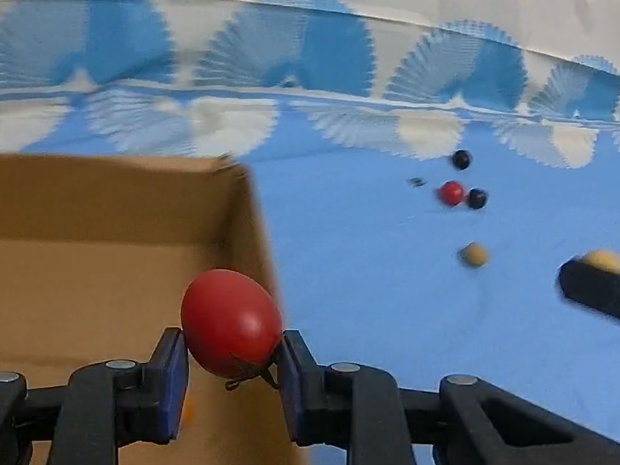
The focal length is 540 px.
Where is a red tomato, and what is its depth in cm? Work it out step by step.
Location: (229, 322)
Opposite edges: (180, 307), (279, 342)
Apparent size = √((279 - 180)² + (342 - 307)²) = 105 px
Physical size ≈ 2.9 cm
Distance = focal length × physical size / apparent size = 540 × 2.9 / 105 = 14.9 cm
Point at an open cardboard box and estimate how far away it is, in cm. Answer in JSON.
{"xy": [49, 200], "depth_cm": 46.4}
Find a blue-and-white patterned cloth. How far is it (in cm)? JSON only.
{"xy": [467, 344], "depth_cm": 49.5}
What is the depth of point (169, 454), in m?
0.363
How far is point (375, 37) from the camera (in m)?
0.739
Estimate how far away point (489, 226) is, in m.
0.626
